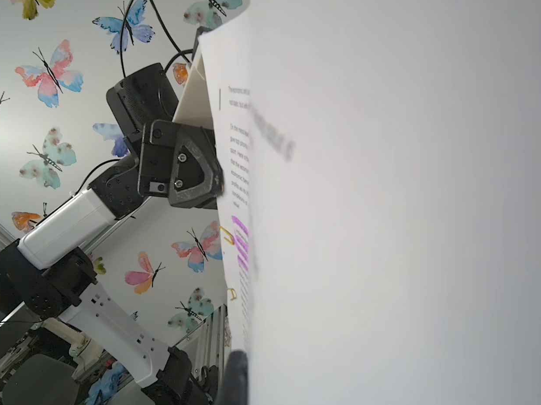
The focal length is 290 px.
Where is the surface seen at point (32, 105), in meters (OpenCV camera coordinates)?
(-0.589, -0.224, 0.662)

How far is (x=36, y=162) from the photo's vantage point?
27.17 inches

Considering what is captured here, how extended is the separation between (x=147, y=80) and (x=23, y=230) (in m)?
0.707

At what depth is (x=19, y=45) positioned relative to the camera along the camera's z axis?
63.1 centimetres

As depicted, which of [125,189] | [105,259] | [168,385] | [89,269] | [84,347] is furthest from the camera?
[84,347]

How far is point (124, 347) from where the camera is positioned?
0.483m

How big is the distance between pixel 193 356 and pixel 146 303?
0.662 ft

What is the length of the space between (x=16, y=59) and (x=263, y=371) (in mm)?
898

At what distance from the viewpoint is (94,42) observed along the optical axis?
0.663 meters

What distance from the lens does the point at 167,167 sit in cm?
24.2

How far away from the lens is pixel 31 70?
64.7cm

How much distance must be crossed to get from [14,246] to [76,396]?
4.533ft

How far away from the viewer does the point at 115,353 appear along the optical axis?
1.584ft

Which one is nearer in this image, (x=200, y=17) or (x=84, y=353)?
(x=200, y=17)

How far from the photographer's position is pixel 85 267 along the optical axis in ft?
1.498

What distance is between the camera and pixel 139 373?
501 mm

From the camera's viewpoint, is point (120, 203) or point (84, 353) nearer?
point (120, 203)

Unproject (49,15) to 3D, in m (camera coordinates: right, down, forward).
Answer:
(-0.516, -0.409, 0.630)

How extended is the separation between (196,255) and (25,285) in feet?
1.505

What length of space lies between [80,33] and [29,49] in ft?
0.417

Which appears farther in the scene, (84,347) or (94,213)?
(84,347)

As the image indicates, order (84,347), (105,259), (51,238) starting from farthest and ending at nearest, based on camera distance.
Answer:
(84,347)
(105,259)
(51,238)

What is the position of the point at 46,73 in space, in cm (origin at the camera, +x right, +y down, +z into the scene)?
(-54.6, -29.2, 65.6)
